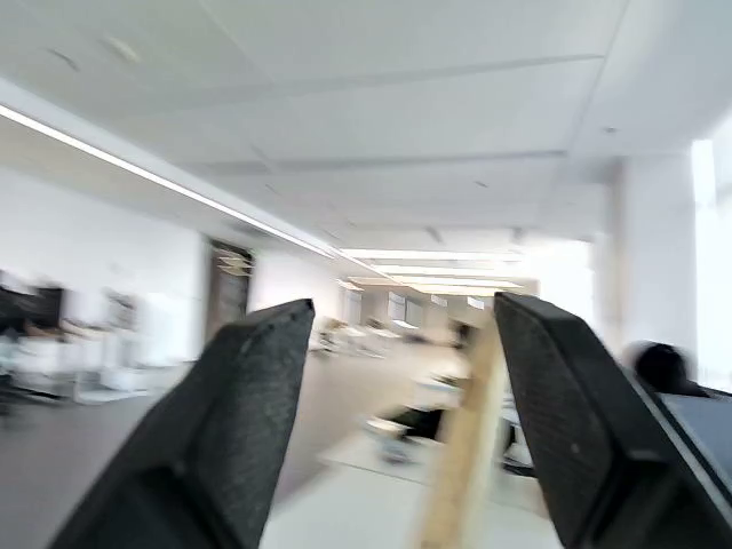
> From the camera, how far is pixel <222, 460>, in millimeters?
I'd estimate 56 mm.
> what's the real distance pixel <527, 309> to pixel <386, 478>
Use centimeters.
~93.5 cm
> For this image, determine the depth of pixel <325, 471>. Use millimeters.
The camera is 887 mm from pixel <325, 471>.
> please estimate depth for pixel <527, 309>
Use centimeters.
The camera is 7.7 cm from pixel <527, 309>.
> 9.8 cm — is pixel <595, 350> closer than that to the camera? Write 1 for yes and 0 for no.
1
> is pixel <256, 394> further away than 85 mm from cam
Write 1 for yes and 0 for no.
0
